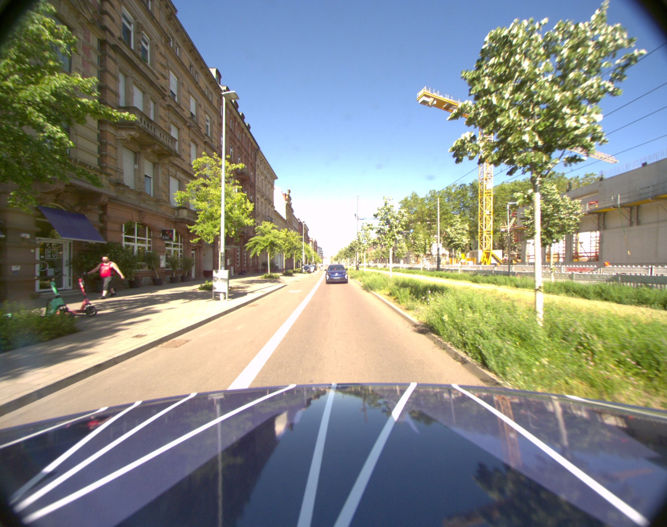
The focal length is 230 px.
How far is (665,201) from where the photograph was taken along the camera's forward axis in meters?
21.1

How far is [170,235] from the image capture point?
49.1ft

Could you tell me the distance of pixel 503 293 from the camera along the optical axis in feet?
41.1

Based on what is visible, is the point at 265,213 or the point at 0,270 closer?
the point at 0,270

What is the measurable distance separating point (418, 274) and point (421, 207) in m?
36.3

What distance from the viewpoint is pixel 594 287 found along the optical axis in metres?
11.1

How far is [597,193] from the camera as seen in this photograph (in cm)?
2843

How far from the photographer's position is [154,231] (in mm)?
14541

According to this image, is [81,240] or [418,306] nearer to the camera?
[418,306]

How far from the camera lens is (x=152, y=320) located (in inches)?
268

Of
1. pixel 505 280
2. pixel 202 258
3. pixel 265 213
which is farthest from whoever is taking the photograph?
pixel 265 213

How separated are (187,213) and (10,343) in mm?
15404

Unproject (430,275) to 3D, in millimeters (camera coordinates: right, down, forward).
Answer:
(11224, 1111, 27601)

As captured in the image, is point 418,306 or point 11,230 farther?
point 11,230

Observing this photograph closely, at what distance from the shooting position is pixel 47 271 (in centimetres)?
1050

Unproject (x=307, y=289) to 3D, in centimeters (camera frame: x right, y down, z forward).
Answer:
(-186, 159, 1599)

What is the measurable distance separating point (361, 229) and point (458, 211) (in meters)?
58.9

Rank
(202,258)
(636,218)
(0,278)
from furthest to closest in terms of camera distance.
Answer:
1. (636,218)
2. (202,258)
3. (0,278)

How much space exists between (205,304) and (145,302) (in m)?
2.36

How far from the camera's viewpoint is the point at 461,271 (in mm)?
25360

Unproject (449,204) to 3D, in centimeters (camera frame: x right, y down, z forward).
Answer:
(2863, -1541, 5868)

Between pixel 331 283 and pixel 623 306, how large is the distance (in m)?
15.5

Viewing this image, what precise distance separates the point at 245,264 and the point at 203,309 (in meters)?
23.4
